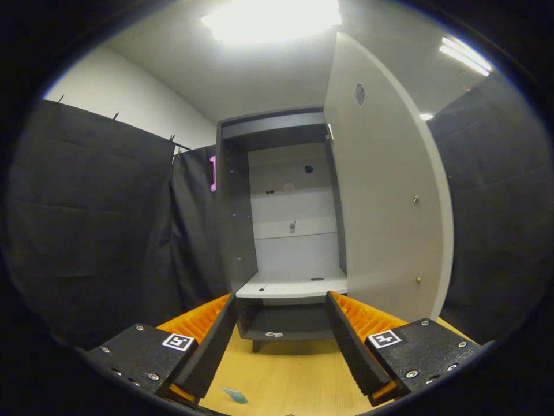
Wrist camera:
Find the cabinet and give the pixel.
<281, 230>
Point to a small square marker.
<178, 341>
